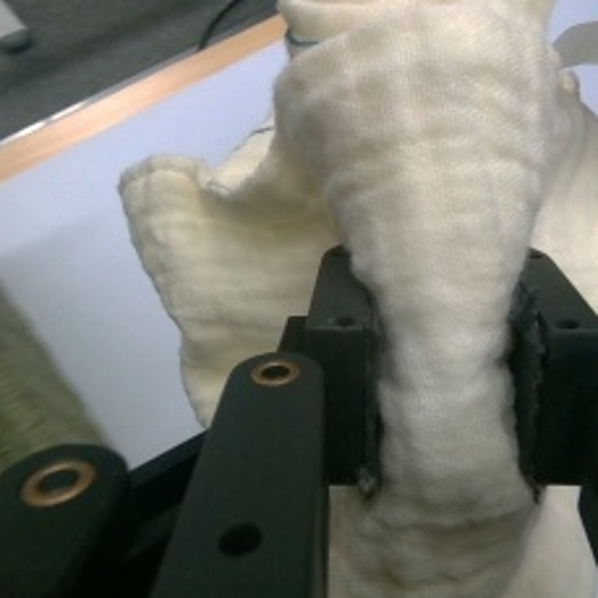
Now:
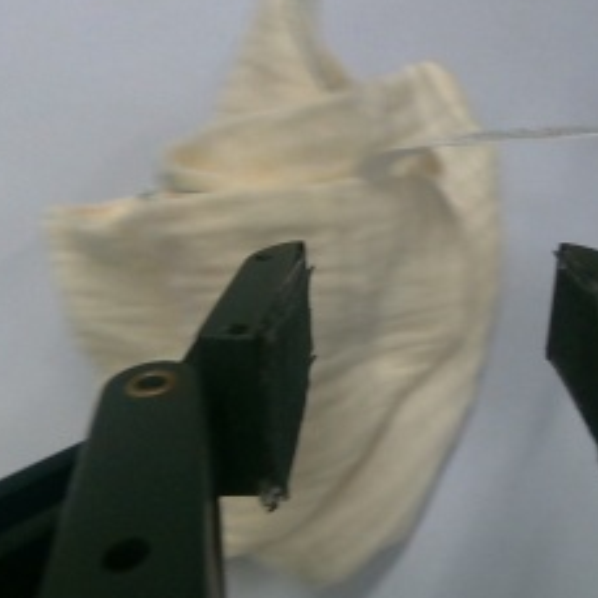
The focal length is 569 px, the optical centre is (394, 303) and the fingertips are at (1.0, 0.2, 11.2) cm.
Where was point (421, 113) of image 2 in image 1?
[581, 231]
